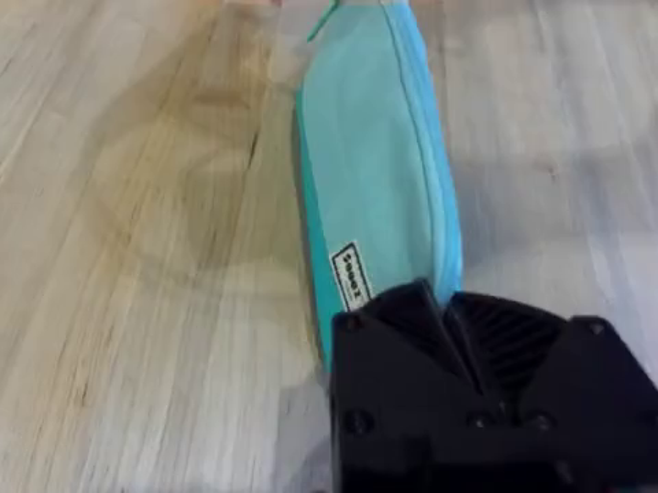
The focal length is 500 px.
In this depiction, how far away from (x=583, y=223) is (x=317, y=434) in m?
0.226

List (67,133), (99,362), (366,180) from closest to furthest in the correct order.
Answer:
(366,180) → (99,362) → (67,133)

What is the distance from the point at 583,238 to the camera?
33.0cm

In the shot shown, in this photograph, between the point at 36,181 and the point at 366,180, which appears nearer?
the point at 366,180

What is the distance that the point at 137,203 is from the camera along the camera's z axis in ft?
0.969

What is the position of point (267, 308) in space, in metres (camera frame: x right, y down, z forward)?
(-0.034, 0.034, 0.274)

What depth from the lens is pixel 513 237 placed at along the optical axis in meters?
0.323

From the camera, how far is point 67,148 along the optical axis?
308 millimetres

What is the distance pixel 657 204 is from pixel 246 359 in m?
0.304

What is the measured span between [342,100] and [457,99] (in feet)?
0.569

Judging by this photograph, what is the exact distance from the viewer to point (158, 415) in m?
0.240

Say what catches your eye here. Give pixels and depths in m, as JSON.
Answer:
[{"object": "small label", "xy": [352, 275], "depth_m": 0.221}]

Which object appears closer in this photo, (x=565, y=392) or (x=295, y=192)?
(x=565, y=392)

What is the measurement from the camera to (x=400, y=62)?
214 millimetres

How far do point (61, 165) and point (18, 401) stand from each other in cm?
14.1

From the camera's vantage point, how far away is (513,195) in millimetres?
340

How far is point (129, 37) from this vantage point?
1.188ft

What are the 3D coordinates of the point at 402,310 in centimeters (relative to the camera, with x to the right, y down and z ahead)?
(2.4, 2.1, 16.3)
